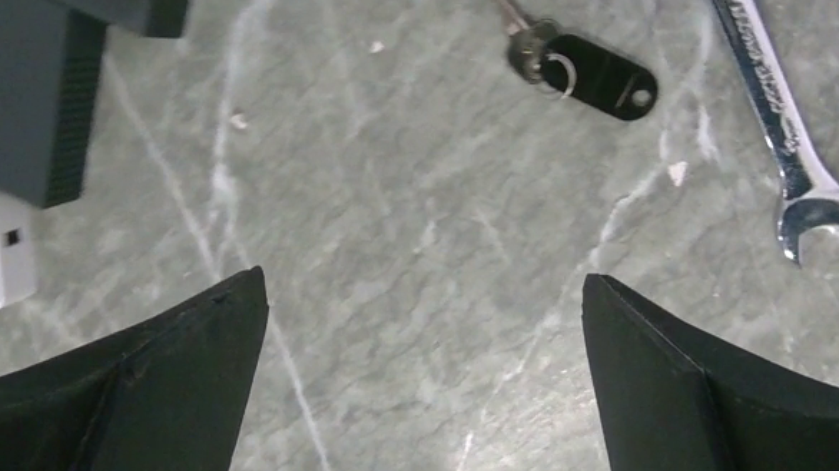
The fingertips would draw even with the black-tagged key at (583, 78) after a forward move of 11.4 centimetres.
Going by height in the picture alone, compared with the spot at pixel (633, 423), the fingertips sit higher.
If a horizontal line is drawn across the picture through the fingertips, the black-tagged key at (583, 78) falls above it.
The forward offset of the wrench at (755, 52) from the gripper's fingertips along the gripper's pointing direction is 10.7 centimetres.
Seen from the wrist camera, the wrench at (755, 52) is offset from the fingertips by 11.7 centimetres right.
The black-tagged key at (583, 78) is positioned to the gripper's right.
